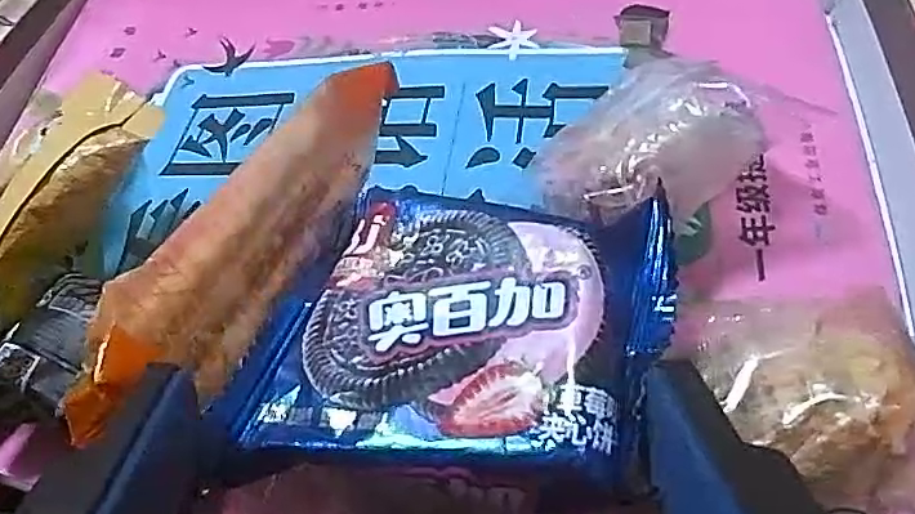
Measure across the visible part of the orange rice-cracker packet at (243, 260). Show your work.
Physical size ≈ 2.3 cm
Edge pixels: (184, 220), (286, 290)
Size in the image = √((286 - 184)² + (290 - 220)²) = 124 px
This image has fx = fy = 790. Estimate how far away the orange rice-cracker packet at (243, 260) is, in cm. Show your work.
Depth = focal length × physical size / size in the image = 790 × 2.3 / 124 = 14.7 cm
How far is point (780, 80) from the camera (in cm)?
21.5
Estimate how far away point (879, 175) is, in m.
0.183
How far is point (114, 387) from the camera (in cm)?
12.2
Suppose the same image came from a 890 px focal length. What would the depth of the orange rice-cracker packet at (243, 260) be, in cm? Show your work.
Depth = focal length × physical size / size in the image = 890 × 2.3 / 124 = 16.5 cm
